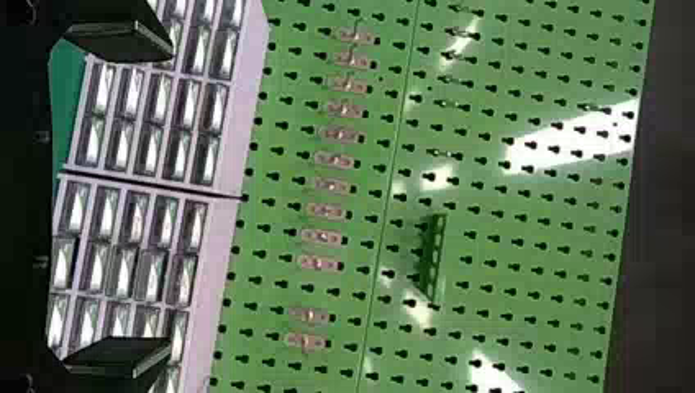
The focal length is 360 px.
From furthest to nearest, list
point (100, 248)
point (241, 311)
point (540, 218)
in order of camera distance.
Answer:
point (540, 218), point (241, 311), point (100, 248)

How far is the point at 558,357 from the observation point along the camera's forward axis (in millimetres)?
702

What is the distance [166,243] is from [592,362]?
32.43 inches

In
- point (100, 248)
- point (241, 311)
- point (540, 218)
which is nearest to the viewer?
point (100, 248)

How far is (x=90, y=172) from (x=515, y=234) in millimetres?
743

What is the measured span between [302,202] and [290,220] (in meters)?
0.04

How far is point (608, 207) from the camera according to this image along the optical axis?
2.356ft

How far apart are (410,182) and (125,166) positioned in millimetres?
482

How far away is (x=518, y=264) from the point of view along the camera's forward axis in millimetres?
703

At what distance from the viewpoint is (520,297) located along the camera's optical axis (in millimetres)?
700

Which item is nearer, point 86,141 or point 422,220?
point 86,141

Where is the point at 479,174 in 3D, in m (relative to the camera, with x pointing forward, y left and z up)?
(0.703, -0.259, 0.051)

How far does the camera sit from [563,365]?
0.70 m

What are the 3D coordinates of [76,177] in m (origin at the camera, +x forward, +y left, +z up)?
(0.502, 0.392, 0.032)

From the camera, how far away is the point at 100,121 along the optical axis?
1.673 ft

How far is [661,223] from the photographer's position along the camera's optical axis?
2.623 ft

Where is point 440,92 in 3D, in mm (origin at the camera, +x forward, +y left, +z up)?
(703, -181, 214)

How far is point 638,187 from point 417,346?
62.3 centimetres

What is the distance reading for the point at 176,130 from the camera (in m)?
0.52

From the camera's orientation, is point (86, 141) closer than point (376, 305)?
Yes

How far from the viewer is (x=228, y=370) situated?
65.7 centimetres

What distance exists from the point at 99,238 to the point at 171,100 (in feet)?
0.73
